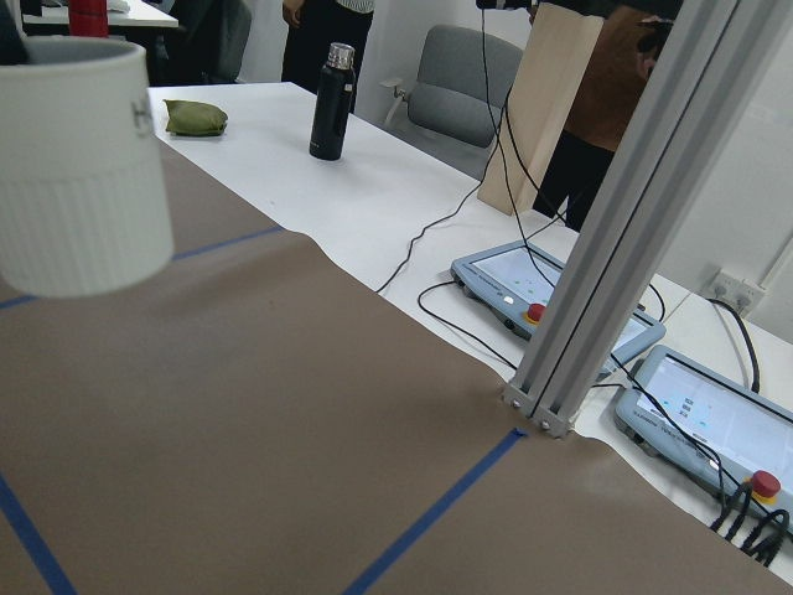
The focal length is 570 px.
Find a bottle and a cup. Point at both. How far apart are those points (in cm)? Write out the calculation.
Bottle: pixel (337, 74), depth ≈ 113.0 cm
Cup: pixel (83, 207), depth ≈ 27.4 cm
Offset across the image ≈ 39.4 cm
Depth offset = 113.0 - 27.4 = 85.6 cm
Total distance = √(offset across the image² + depth offset²) = √(39.4² + 85.6²) = 94.2 cm
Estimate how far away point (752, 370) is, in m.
0.922
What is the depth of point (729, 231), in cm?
212.9
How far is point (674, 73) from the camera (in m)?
0.383
